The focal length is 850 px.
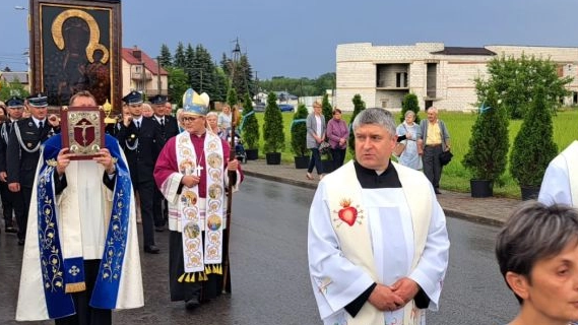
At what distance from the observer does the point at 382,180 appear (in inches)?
173

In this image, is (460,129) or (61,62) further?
(460,129)

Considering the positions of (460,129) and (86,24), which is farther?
(460,129)

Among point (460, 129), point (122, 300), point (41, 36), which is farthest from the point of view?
point (460, 129)

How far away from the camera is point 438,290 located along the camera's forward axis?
4.40m

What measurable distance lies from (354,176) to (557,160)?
54.3 inches

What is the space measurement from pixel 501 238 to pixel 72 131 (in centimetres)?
507

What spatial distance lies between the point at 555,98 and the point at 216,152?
74180mm

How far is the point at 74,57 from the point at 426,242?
42.4 ft

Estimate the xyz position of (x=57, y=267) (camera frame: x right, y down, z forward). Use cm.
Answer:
(-187, 86, 703)

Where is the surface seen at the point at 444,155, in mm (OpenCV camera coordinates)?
(3325, -141, 18113)

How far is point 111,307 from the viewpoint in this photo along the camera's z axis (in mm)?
7037

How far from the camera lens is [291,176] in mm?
24168

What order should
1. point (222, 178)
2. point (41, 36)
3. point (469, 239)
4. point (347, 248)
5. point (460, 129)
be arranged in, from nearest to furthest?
point (347, 248) → point (222, 178) → point (469, 239) → point (41, 36) → point (460, 129)

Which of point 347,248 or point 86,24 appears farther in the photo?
point 86,24

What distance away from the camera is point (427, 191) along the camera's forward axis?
448 centimetres

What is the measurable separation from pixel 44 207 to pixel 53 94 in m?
9.51

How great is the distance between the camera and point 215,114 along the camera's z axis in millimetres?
9578

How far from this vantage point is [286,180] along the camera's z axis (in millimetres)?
23138

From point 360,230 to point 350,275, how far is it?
244mm

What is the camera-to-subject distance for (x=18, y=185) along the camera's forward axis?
12755 millimetres

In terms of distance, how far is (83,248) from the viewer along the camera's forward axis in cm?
708

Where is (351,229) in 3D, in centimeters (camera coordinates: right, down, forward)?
(32, 34, 428)
